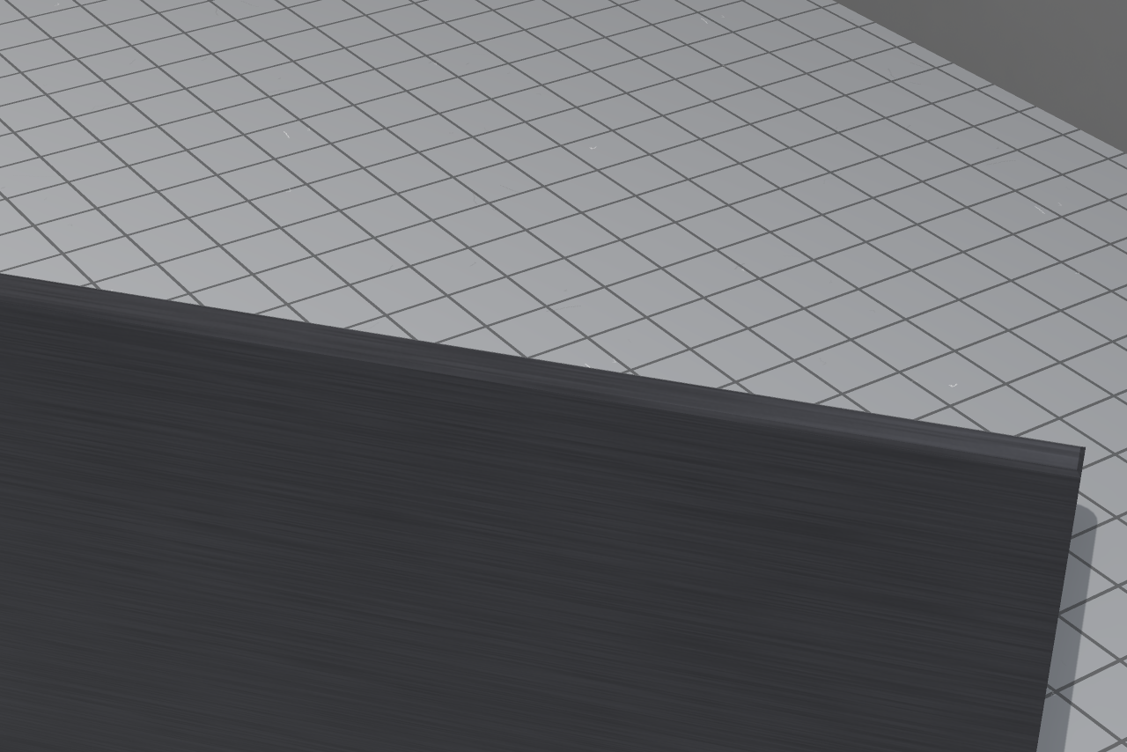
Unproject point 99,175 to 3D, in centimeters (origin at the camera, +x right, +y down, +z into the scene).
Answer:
(-19.6, -8.5, 101.3)

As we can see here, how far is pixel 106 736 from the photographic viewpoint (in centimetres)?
65.0

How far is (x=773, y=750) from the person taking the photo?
22.35 inches

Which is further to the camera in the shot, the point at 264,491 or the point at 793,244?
the point at 793,244

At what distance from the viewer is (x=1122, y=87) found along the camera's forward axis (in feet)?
3.73

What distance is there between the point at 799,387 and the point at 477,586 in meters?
0.35

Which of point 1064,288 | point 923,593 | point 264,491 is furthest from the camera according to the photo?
point 1064,288

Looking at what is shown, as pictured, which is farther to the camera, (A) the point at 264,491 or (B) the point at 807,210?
(B) the point at 807,210

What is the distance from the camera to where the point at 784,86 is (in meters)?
1.10

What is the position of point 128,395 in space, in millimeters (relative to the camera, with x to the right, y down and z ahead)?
(-96, 4, 528)

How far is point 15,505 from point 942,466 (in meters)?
0.23

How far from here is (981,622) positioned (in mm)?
509

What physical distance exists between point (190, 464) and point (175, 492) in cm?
1.3

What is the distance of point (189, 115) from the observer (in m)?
1.06

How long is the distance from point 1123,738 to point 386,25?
0.57 metres

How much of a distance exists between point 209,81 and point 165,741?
510 mm

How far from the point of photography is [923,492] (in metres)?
0.48

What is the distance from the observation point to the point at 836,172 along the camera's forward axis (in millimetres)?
1028

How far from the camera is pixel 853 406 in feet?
2.85

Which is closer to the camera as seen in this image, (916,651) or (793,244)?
(916,651)

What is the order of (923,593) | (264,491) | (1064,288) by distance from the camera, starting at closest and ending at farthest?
(923,593)
(264,491)
(1064,288)

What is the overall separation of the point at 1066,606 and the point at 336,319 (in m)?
0.30

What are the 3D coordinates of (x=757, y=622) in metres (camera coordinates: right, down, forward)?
(0.043, 0.055, 0.530)
